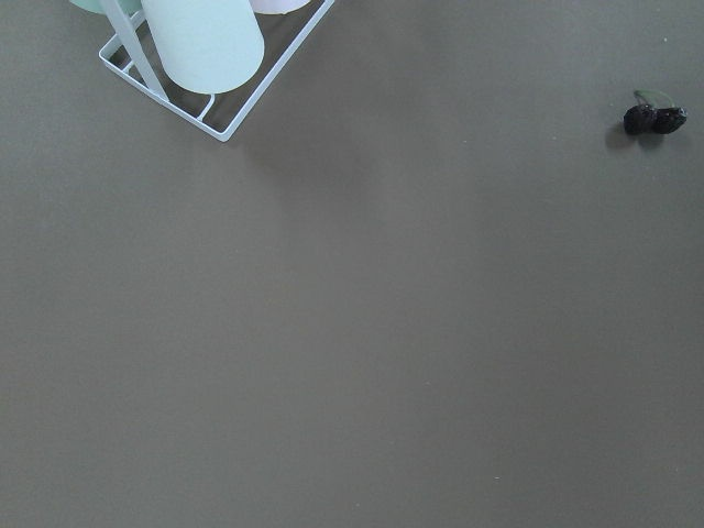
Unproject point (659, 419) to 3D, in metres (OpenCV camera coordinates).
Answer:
(0.257, 0.128, 0.428)

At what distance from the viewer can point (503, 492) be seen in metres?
0.41

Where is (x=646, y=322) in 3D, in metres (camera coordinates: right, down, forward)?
(0.255, 0.049, 0.444)

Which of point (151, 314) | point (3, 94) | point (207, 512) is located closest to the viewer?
point (207, 512)

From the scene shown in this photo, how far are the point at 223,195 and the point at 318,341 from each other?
0.15m

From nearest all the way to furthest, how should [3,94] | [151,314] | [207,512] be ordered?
[207,512], [151,314], [3,94]

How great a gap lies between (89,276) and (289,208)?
173mm

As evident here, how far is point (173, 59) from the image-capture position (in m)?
0.35

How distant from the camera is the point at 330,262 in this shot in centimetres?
43.6

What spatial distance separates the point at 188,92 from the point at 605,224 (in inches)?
15.41

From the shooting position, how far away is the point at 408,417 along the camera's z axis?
0.41 metres

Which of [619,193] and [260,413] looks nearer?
[260,413]

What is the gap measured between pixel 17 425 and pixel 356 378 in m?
0.27

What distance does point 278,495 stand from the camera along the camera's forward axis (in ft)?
1.30

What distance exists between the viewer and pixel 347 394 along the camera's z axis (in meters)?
0.41

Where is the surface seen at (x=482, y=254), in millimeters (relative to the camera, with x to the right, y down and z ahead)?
(113, -11, 446)

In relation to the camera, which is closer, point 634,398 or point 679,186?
point 634,398

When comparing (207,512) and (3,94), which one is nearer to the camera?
(207,512)

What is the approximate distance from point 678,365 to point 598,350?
0.233ft

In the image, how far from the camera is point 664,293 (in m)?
0.45

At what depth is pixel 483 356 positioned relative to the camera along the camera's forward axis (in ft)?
1.41

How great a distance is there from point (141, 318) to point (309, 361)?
0.463 feet

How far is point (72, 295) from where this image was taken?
416 mm
